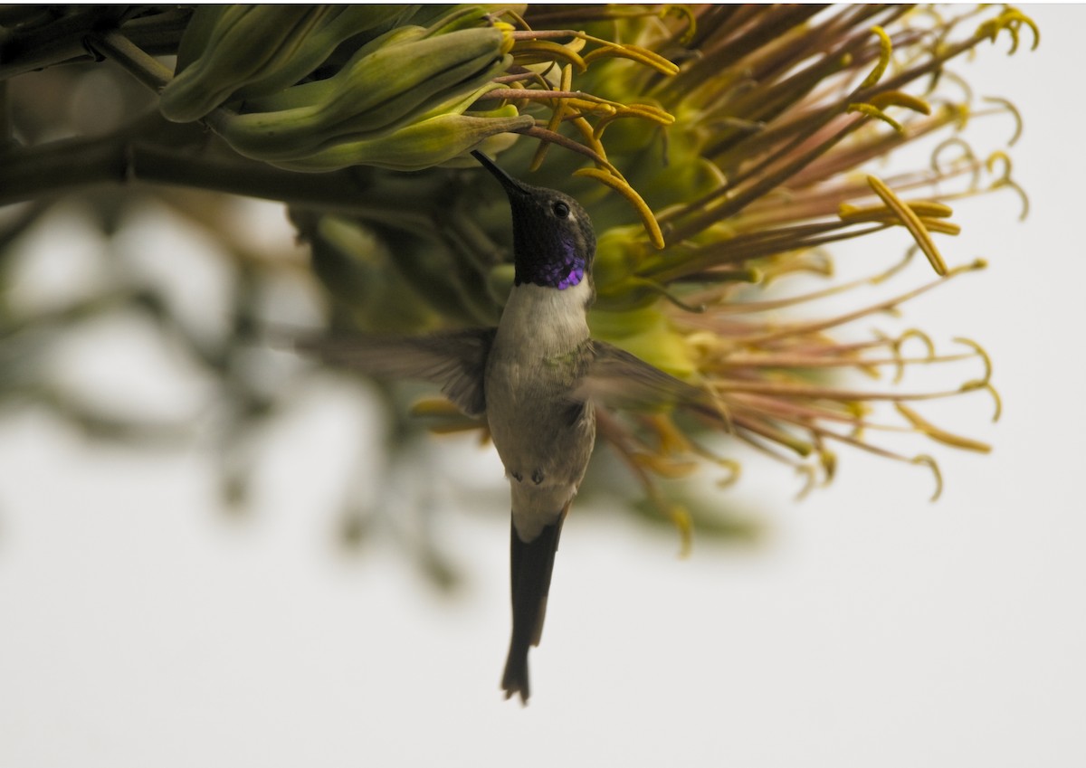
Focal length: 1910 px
**Question:** Let me know whether the yellow stamen at (940, 431) is farther from the camera than 23 cm. (yes/no)
**Answer:** Yes.

**Question:** How much farther from the viewer is the point at (32, 406) than the hummingbird at (530, 385)?
**Answer:** 20.0 cm.

**Question:** Find the distance between the point at (630, 296) and the camera.
**Answer:** 39.2 cm.

**Question:** Determine the distance from the point at (630, 296) to the yellow stamen at (940, 431).
**Answer:** 10.0 cm.

**Question:** From this vantage point, how far off is the point at (613, 278)?
**Answer:** 38.9 cm.

**Question:** Estimate the distance from the camera to the point at (135, 159).
**Answer:** 38.4 cm.

